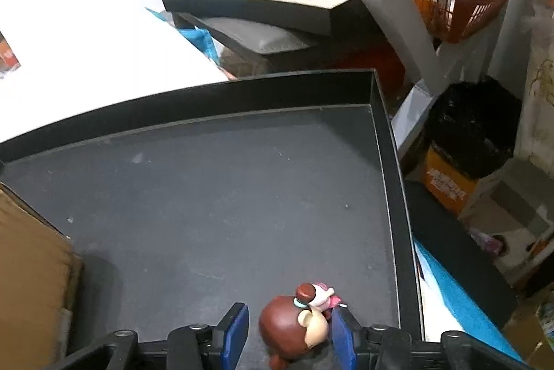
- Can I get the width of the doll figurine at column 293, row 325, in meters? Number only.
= 0.027
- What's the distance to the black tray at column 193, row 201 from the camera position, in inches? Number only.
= 9.3
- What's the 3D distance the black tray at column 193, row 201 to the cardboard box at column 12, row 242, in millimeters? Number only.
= 129
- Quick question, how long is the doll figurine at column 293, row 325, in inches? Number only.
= 1.5
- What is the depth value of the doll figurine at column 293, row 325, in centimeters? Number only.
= 14.2
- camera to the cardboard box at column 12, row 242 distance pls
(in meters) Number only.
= 0.147
